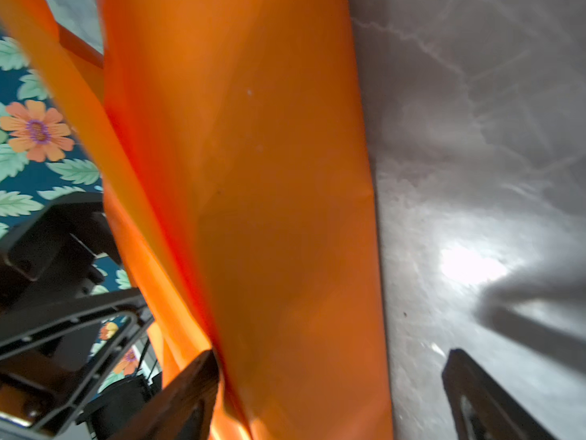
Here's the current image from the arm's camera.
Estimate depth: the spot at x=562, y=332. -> 2.9 inches
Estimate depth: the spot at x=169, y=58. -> 2.7 inches
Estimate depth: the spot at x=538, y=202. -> 2.7 inches
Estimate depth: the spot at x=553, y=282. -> 2.8 inches
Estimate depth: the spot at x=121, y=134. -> 3.3 inches
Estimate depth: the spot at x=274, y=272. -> 3.7 inches
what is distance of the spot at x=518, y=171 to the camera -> 2.8 inches
